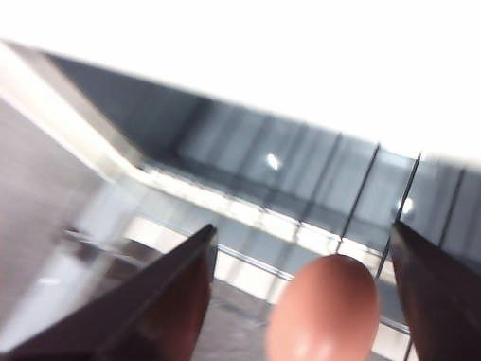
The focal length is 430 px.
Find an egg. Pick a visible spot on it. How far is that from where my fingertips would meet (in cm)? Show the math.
Where the fingertips would meet: pixel (306, 236), depth ≈ 12.3 cm
Egg: pixel (326, 313), depth ≈ 12.0 cm
Forward = object depth - fingertip depth = 12.0 - 12.3 = -0.3 cm
Right of the fingertips ≈ 0.6 cm
Down from the fingertips ≈ 2.0 cm
Distance = √(forward² + right² + down²) = √((-0.3)² + 0.6² + 2.0²) = 2.1 cm
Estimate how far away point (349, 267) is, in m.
0.13
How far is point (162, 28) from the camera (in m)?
0.12
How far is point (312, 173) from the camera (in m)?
0.30
